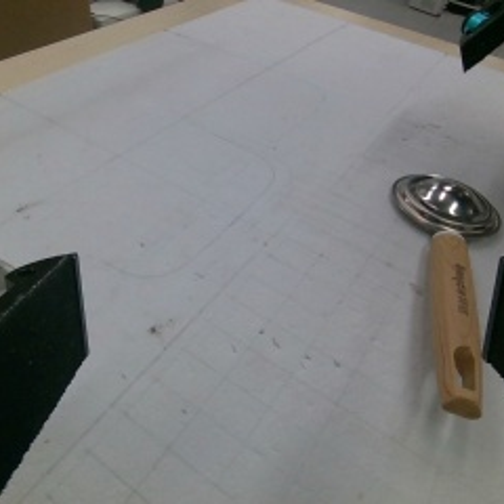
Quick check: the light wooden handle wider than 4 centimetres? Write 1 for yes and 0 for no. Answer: 0
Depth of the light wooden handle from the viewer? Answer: 22.0 centimetres
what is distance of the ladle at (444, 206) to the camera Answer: 30.7 centimetres
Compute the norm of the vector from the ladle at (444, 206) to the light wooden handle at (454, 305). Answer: 10.8 centimetres
